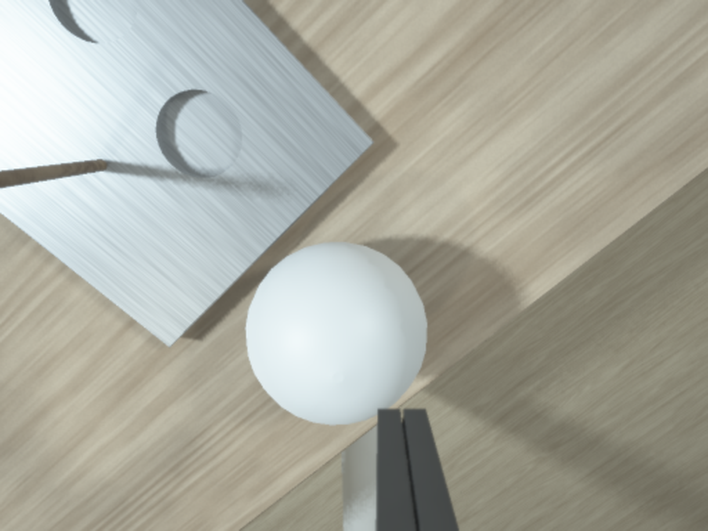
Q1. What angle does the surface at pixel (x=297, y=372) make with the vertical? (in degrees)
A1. around 67°

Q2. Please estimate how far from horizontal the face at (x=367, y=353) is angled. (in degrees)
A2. around 22°

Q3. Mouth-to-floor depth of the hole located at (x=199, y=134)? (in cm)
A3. around 0.5 cm

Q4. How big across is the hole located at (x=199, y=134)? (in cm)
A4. around 2.9 cm

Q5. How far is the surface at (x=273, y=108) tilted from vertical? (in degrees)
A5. around 90°

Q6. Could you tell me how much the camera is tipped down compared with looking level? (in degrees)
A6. around 73°

